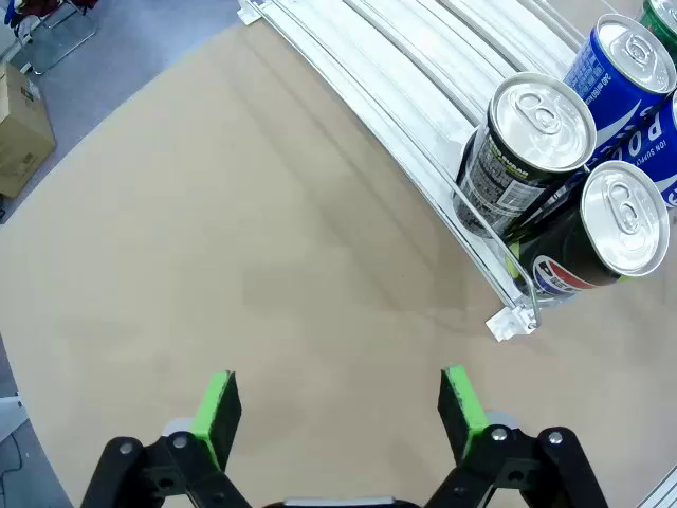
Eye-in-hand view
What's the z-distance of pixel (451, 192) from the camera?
In camera coordinates, pixel (451, 192) has a depth of 259 mm.
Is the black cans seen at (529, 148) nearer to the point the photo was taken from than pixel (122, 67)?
Yes
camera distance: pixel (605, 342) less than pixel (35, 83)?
Yes
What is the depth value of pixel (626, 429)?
The scene depth at pixel (626, 429) is 218 mm.
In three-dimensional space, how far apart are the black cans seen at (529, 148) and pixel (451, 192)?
The 3D distance between the black cans seen at (529, 148) and pixel (451, 192) comes to 117 mm.
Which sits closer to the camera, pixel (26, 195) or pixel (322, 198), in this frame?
Between pixel (26, 195) and pixel (322, 198), the lens is nearest to pixel (322, 198).
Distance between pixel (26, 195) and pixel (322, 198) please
Taking depth into account, pixel (26, 195) and pixel (322, 198) are 1909 mm apart.
